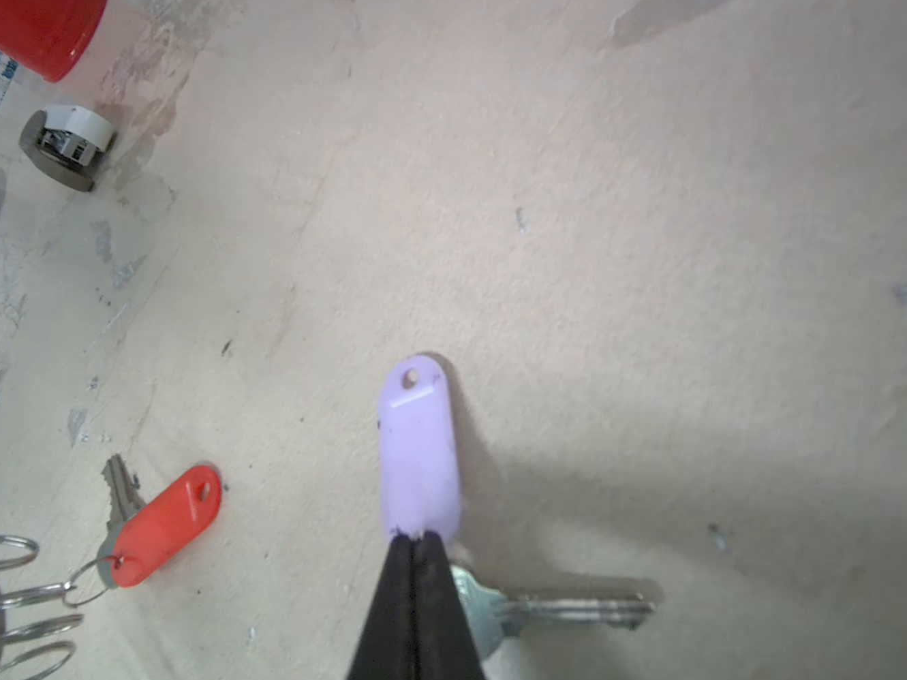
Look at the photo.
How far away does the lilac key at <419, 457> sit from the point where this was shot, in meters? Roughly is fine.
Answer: 0.12 meters
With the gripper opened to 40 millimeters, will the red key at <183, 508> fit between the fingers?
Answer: yep
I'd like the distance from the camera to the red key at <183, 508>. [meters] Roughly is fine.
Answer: 0.15 meters
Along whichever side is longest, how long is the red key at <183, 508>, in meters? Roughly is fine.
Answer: 0.05 meters
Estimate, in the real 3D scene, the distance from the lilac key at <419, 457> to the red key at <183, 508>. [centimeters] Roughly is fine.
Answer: 9 centimeters
